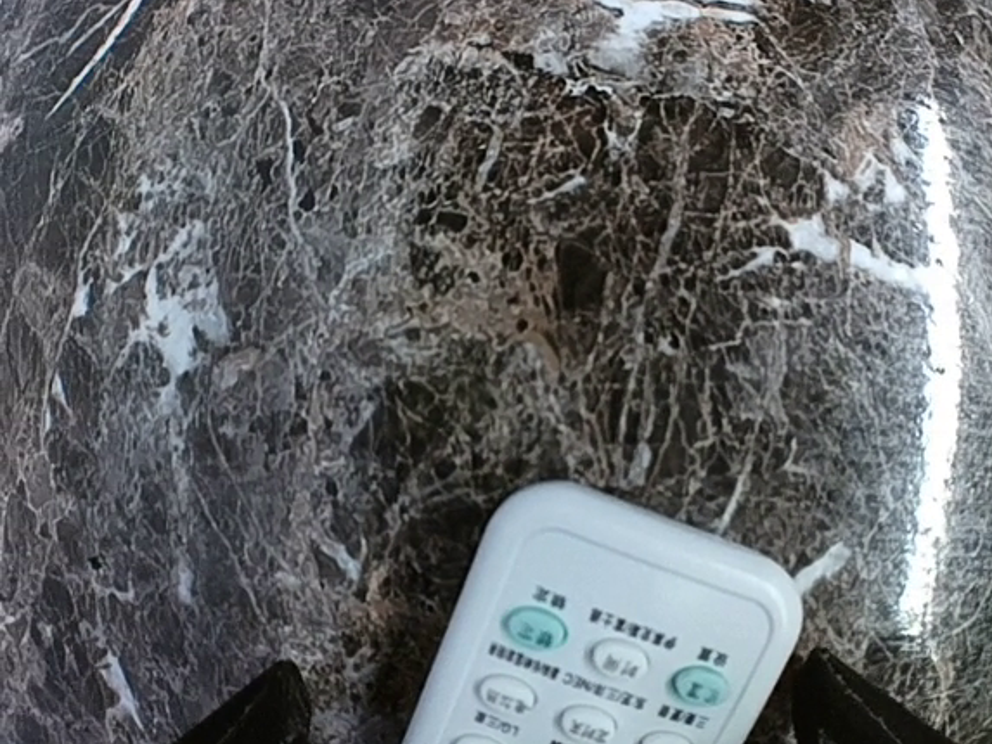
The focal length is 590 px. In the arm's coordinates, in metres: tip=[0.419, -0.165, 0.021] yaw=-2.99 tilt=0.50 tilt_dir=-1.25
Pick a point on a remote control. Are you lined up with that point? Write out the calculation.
Remote control: pixel (617, 647)
Going straight down, the gripper lands at: (553, 697)
Gap right in the image ~ 0.010 m
Gap up in the image ~ 0.016 m
Image right, in the arm's axes = (cos(yaw), sin(yaw)) = (cos(-2.99), sin(-2.99)) = (-0.989, -0.151)
Image up, in the arm's axes = (-sin(yaw), cos(yaw)) = (0.151, -0.989)
Move = gap right * image right + gap up * image up = 0.010 * (-0.989, -0.151) + 0.016 * (0.151, -0.989) = (-0.007, -0.017) m
Target = tip + move = (0.419, -0.165) + (-0.007, -0.017) = (0.412, -0.182) m
Distance to move = sqrt((-0.007)**2 + (-0.017)**2) = 0.018 m
Lined up (within 0.02 m)? 0.018 < 0.02, so yes
